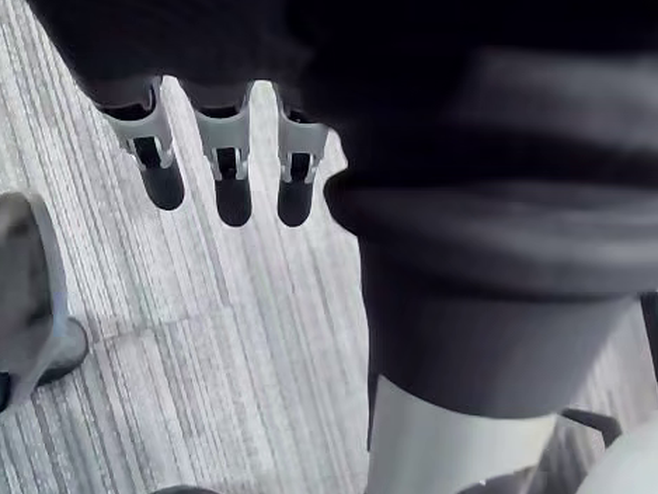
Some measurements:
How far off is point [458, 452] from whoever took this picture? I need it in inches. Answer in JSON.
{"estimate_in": 2.8}

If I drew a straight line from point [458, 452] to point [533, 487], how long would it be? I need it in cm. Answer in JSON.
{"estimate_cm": 79.1}

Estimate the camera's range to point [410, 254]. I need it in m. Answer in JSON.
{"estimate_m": 0.062}

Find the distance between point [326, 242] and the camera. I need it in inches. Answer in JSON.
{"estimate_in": 21.3}

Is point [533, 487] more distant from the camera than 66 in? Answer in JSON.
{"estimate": false}

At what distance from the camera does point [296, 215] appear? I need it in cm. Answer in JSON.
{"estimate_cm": 17.2}

